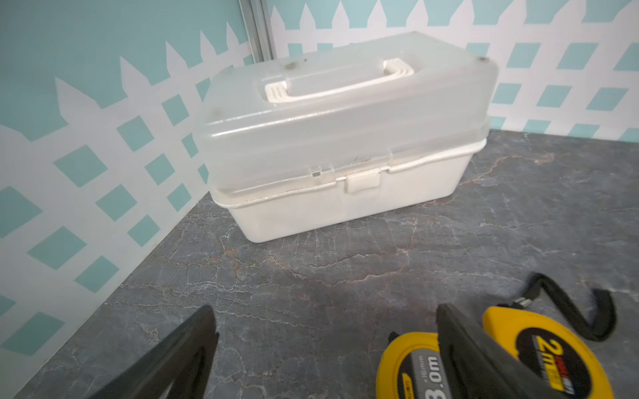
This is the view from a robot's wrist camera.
Q: My hand camera: how far up or down to the white case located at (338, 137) from my aim? No need to be exact.
A: 4 cm up
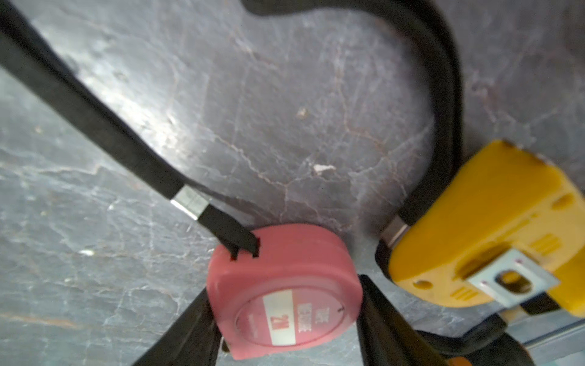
Q: My hand camera: how far up or down to the pink tape measure located at (278, 262) from my aim? No need to be exact.
A: 3 cm up
